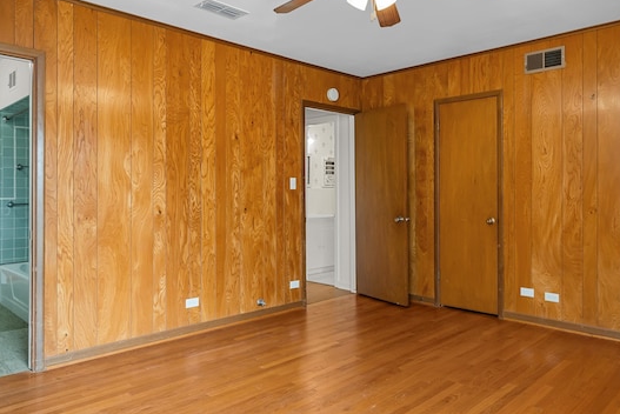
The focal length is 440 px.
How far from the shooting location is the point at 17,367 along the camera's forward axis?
3232 millimetres

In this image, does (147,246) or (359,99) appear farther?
(359,99)

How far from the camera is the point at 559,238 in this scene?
3924mm

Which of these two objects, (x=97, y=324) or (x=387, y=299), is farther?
(x=387, y=299)

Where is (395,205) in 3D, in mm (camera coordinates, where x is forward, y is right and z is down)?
(4919, 979, -22)

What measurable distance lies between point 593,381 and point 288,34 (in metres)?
3.57

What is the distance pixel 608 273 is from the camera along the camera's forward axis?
12.0 feet

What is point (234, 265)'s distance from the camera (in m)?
4.24

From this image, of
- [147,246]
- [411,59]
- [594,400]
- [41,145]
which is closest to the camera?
[594,400]

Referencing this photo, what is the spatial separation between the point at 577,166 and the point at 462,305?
1797 millimetres

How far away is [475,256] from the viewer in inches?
177

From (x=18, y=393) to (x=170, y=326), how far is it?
117 centimetres

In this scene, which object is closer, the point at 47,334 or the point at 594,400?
the point at 594,400

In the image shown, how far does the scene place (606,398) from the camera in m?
2.60

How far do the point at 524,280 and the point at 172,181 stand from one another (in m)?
3.41

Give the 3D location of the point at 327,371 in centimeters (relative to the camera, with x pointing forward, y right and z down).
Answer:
(310, 13, 115)

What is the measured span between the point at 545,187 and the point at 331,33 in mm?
2447

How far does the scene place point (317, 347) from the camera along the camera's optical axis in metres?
3.58

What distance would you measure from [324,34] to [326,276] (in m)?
3.62

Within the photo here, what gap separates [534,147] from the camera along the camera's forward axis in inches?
160

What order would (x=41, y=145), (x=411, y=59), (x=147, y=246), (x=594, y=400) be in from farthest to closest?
(x=411, y=59)
(x=147, y=246)
(x=41, y=145)
(x=594, y=400)

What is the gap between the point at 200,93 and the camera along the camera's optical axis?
3982 millimetres

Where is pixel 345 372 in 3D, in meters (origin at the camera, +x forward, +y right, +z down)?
(3.07, 0.25, 1.15)
